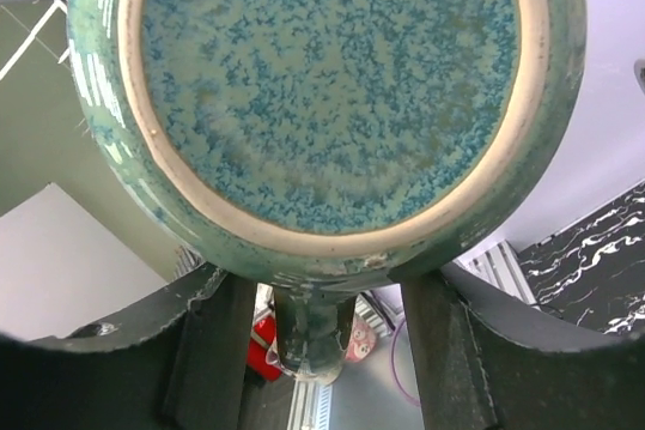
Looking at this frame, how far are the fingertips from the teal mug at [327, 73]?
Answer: The teal mug lies roughly 78 mm from the fingertips.
